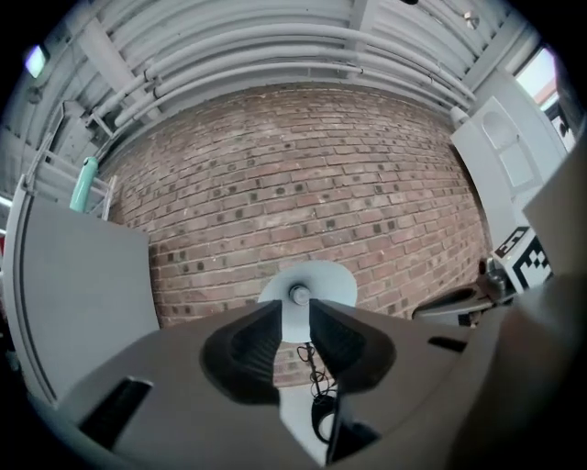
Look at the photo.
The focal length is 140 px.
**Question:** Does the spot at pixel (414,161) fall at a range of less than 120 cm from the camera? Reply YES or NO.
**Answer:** YES

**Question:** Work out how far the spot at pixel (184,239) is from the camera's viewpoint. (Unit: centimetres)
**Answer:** 50.1

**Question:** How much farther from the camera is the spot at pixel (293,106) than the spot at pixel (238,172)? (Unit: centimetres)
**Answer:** 9.6

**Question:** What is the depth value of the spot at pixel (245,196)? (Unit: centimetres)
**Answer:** 54.1

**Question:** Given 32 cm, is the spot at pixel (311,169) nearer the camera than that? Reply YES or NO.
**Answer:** NO

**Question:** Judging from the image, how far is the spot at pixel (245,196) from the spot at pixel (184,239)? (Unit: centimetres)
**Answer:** 32.1

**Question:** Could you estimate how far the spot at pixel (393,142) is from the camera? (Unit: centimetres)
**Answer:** 63.2

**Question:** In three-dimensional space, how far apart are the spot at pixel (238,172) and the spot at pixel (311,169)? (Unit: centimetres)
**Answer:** 32.1

